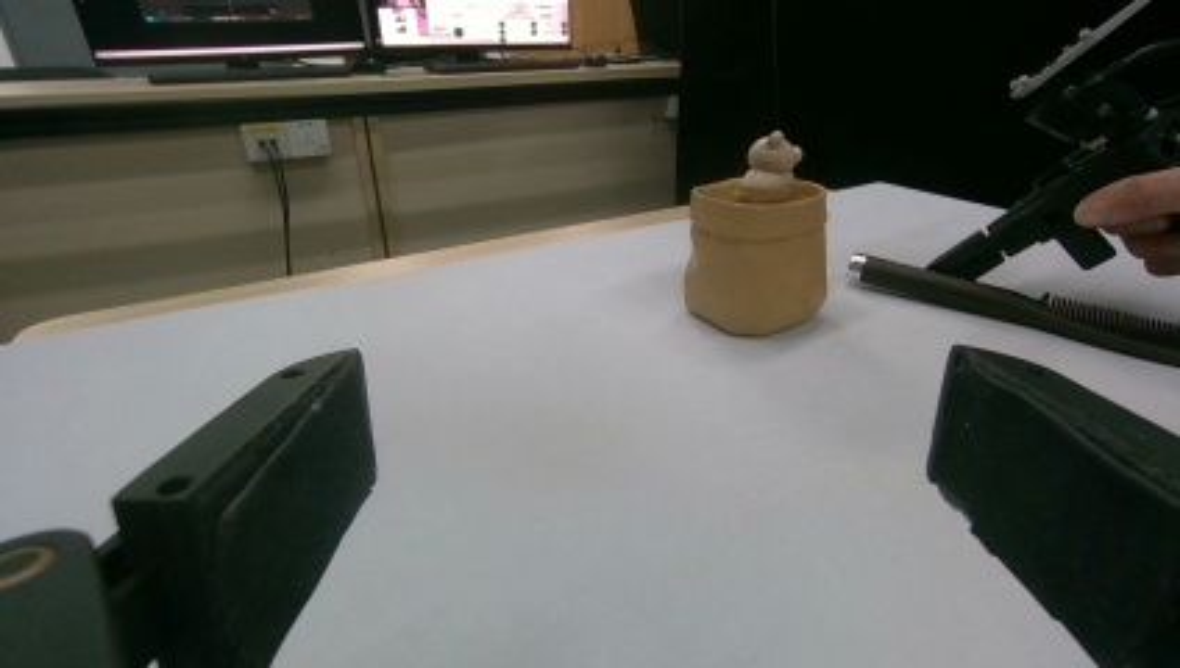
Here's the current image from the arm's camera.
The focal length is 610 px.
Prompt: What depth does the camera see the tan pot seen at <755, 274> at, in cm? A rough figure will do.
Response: Around 33cm.

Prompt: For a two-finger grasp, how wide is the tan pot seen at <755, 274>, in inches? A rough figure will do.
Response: I'd estimate 3in.

